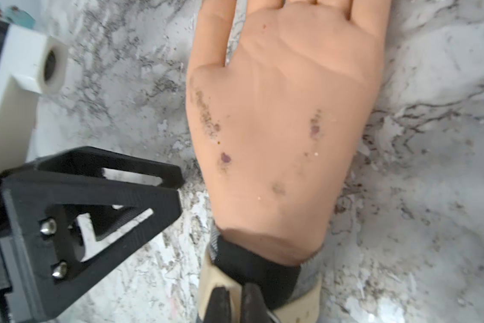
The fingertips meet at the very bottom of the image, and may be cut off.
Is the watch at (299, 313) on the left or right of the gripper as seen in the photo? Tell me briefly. Looks like right.
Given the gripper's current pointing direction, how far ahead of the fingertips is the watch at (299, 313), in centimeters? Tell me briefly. 0.6 cm more.
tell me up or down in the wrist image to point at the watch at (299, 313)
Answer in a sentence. I'd say down.
